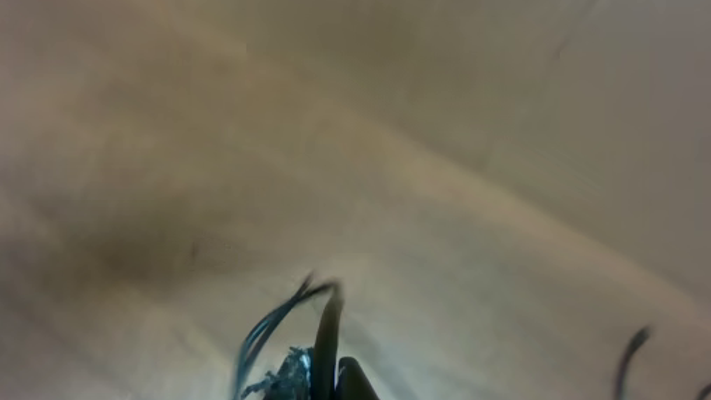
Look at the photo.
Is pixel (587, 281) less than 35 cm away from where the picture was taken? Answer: nope
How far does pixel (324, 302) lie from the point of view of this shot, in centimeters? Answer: 48.4 cm
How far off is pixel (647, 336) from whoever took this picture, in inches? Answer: 20.8 in
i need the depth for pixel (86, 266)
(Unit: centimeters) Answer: 45.9 cm
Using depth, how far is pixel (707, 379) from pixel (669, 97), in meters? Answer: 0.316 m
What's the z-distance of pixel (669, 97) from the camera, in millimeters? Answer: 446 mm
